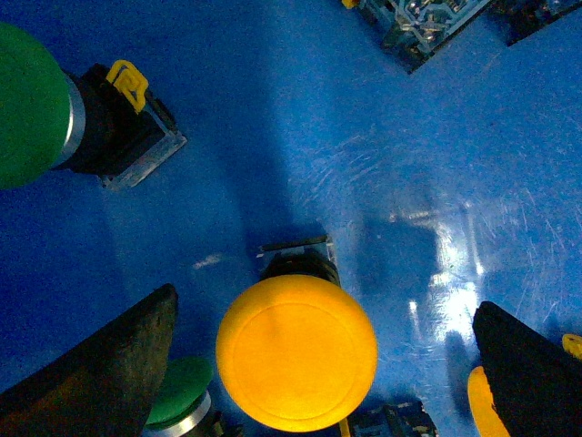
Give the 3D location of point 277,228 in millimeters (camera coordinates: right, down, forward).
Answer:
(-5, 2, 152)

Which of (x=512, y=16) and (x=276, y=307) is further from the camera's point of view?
(x=512, y=16)

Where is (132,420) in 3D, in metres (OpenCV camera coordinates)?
(-0.035, 0.043, 0.078)

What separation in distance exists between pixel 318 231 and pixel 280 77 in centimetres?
6.4

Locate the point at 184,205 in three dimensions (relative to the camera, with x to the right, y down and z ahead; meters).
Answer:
(-0.045, -0.008, 0.153)

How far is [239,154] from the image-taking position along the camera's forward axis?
149mm

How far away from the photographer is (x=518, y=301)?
14.8 cm

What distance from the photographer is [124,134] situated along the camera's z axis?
0.386 feet

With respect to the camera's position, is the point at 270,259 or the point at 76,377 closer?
the point at 76,377

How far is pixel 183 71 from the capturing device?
5.84 inches

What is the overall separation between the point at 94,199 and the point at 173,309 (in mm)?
87

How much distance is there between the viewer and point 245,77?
14.7 centimetres

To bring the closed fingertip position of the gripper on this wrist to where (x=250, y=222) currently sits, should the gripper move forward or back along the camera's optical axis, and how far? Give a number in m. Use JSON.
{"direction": "forward", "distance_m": 0.050}

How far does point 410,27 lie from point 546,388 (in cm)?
11.0

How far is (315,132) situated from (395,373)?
4.25 inches

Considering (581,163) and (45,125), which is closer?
(45,125)

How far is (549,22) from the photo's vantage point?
127mm

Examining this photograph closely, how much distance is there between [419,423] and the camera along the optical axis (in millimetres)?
144

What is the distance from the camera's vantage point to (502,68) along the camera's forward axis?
0.139 meters

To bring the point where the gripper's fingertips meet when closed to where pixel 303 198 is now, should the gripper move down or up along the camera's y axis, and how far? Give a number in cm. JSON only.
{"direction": "up", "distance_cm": 3.2}

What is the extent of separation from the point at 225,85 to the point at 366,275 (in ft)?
0.320

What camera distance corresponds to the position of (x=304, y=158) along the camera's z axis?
148 millimetres

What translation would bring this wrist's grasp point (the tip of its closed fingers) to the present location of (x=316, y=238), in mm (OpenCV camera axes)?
(1, -15, 43)

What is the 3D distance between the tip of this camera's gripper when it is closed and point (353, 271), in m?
0.053

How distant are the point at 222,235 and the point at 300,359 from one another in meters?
0.083
